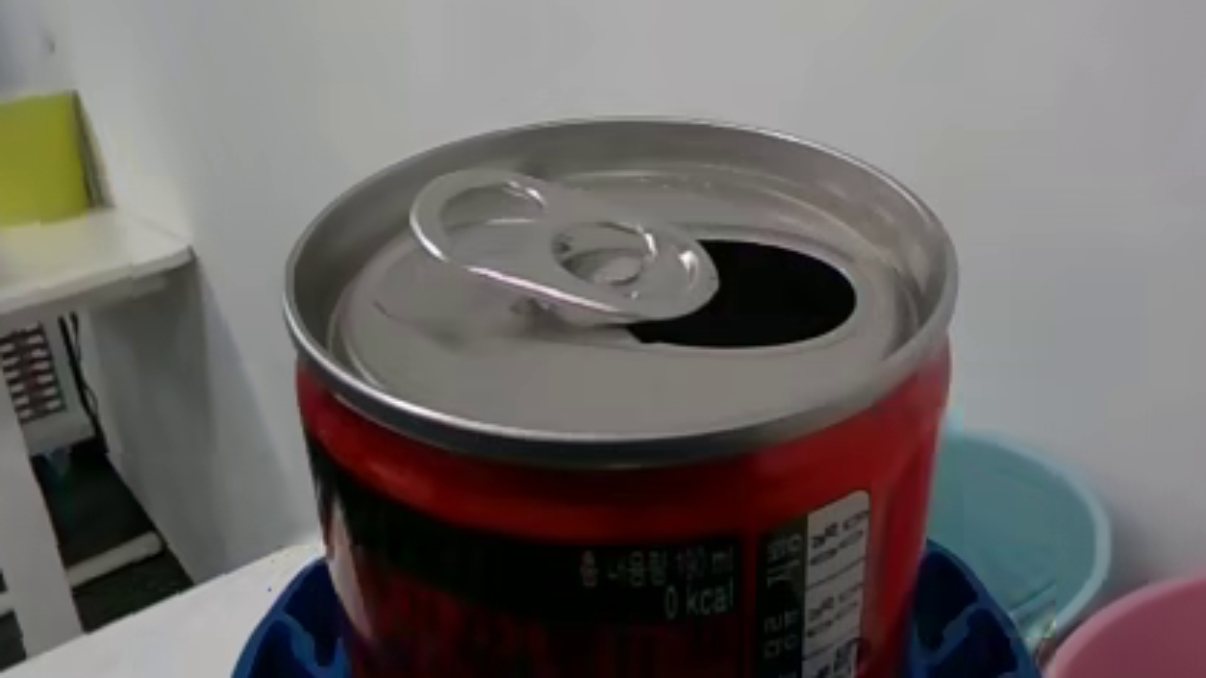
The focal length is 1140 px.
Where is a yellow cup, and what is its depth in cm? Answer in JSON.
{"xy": [27, 160], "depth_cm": 184.1}
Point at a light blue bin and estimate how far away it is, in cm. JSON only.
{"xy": [1042, 543], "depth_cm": 39.7}
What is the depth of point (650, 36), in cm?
56.0
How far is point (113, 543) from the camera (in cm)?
241.7
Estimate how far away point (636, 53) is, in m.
0.573
